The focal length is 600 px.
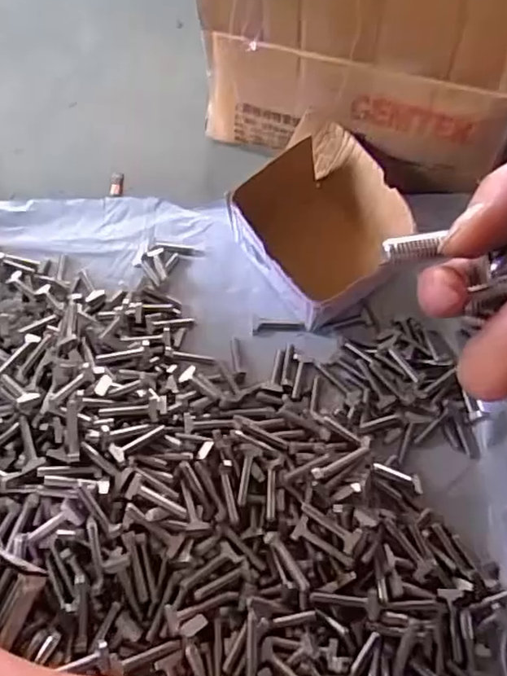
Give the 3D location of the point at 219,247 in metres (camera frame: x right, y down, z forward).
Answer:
(-0.041, -0.109, 0.700)

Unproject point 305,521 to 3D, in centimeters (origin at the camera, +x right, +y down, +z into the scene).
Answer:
(4.4, 15.6, 52.0)

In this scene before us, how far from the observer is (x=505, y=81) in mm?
543

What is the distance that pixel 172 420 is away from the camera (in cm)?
57.5

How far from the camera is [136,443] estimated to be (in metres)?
0.520

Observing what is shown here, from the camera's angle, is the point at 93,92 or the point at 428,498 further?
the point at 93,92

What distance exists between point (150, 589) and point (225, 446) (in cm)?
13.1

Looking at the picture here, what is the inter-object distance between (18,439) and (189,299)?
0.232 metres

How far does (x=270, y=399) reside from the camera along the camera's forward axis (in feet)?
1.985

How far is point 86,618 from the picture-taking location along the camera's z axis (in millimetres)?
475

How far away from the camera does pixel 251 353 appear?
64.5 cm

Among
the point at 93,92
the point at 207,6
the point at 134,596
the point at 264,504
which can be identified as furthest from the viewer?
the point at 93,92

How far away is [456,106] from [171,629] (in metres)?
0.543

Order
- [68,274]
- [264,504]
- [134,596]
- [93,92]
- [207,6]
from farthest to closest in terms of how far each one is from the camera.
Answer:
1. [93,92]
2. [68,274]
3. [207,6]
4. [264,504]
5. [134,596]

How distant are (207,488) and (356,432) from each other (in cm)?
15.4

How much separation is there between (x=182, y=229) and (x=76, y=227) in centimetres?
13.2

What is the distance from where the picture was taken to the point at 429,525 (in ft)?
1.820

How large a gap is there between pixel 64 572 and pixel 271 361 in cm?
28.3

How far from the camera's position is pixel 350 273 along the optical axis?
0.788 m

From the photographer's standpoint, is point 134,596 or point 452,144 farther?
point 452,144

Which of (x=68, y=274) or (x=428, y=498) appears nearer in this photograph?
(x=428, y=498)

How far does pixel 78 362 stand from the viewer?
573 millimetres

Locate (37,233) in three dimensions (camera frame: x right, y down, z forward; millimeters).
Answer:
(-265, -130, 719)
